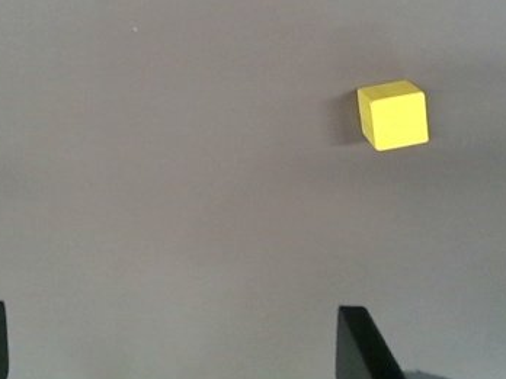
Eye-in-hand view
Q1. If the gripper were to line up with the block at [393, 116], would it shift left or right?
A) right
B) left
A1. A

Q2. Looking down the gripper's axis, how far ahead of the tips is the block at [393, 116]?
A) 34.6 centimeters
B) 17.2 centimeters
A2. A

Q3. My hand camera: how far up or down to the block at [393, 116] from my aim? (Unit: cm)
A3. up by 1.8 centimeters

